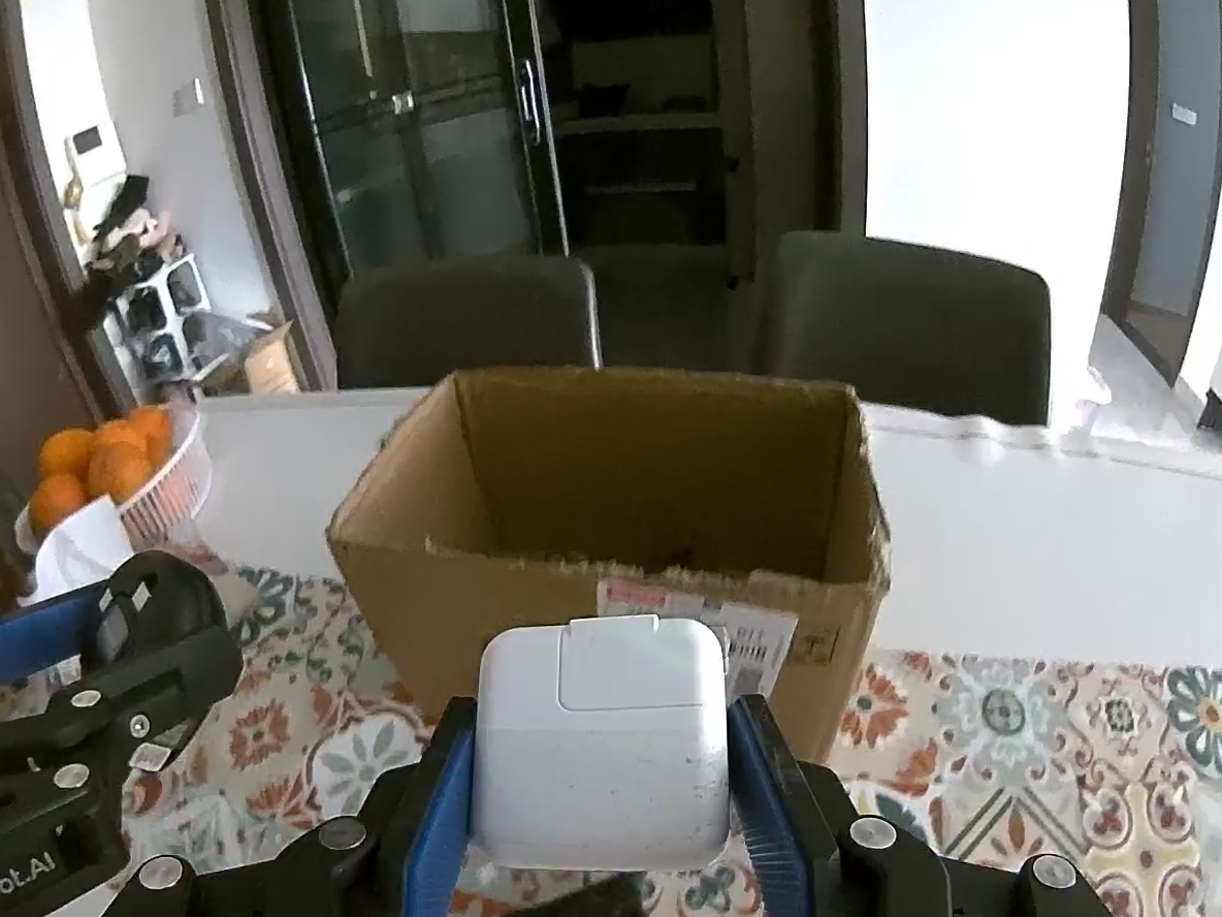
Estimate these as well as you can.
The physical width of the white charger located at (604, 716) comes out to forty millimetres.
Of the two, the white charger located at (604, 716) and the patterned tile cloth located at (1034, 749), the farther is the patterned tile cloth.
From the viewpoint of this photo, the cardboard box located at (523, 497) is four hundred twelve millimetres away.
